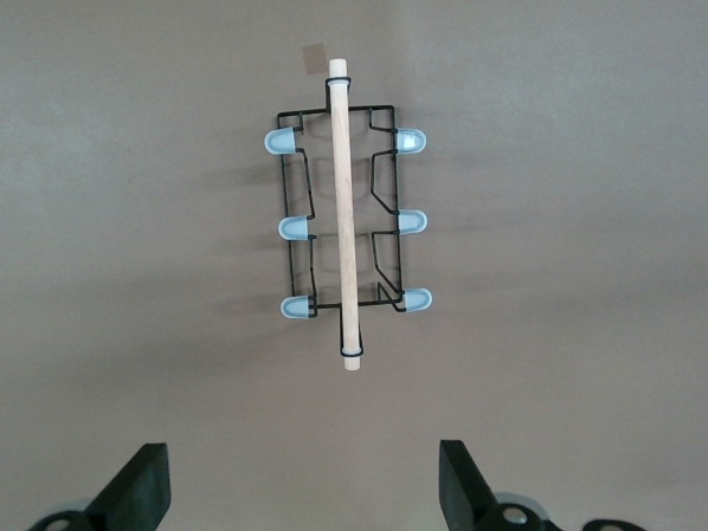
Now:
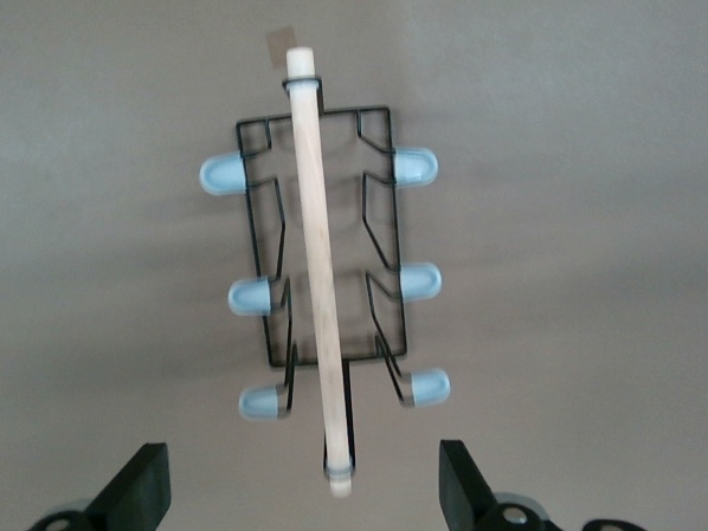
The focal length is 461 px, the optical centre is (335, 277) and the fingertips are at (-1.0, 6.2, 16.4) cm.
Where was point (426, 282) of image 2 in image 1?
[417, 221]
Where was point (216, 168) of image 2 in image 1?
[275, 137]
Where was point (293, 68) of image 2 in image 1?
[332, 71]
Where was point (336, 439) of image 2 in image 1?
[351, 330]
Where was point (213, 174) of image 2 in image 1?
[273, 142]
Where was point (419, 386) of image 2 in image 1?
[410, 297]
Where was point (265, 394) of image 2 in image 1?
[300, 300]
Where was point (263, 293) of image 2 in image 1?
[303, 226]
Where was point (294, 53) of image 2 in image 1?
[334, 61]
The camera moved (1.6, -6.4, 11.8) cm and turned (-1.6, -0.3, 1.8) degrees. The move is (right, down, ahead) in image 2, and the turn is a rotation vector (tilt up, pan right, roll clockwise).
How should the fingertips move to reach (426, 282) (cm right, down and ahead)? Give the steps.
Same point in image 1: (417, 221)
Lens distortion: small
With the camera's turn undone = (417, 221) rotated by (1.6, 0.3, -1.8) degrees = (418, 205)
Shift in y = 205 - 282 = -77 px
Pixels from centre = 205 - 277 = -72 px
Depth = (focal length * move down - pixels from centre * move ahead) / shift = (461 * (-6.4) - (-72) * 11.8) / (-77) = (-2950.4 - (-849.6)) / (-77) = -2100.8 / (-77) = 27.3 cm
Right of the camera = (x - centre x) * depth / focal length = (426 - 335) * 27.3 / 461 = 5.4 cm
Down from the camera = (y - centre y) * depth / focal length = (282 - 277) * 27.3 / 461 = 0.3 cm
Offset = (right, down, depth) - fingertips = (5.4, 0.3, 27.3) - (-1.0, 6.2, 16.4) = (6.4, -5.9, 10.9) cm
Would the fingertips close on that exact spot? no
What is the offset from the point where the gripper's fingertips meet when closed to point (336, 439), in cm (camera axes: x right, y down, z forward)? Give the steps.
Same point in image 1: (351, 330)
Lens distortion: small
With the camera's turn undone = (351, 330) rotated by (1.6, 0.3, -1.8) degrees = (355, 316)
Shift in y = 316 - 439 = -123 px
Pixels from centre = 316 - 277 = 39 px
Depth = (focal length * move down - pixels from centre * move ahead) / shift = (461 * (-6.4) - 39 * 11.8) / (-123) = (-2950.4 - 460.2) / (-123) = -3410.6 / (-123) = 27.7 cm
Right of the camera = (x - centre x) * depth / focal length = (336 - 335) * 27.7 / 461 = 0.1 cm
Down from the camera = (y - centre y) * depth / focal length = (439 - 277) * 27.7 / 461 = 9.7 cm
Offset = (right, down, depth) - fingertips = (0.1, 9.7, 27.7) - (-1.0, 6.2, 16.4) = (1.1, 3.5, 11.3) cm
Would the fingertips close on that exact spot? no
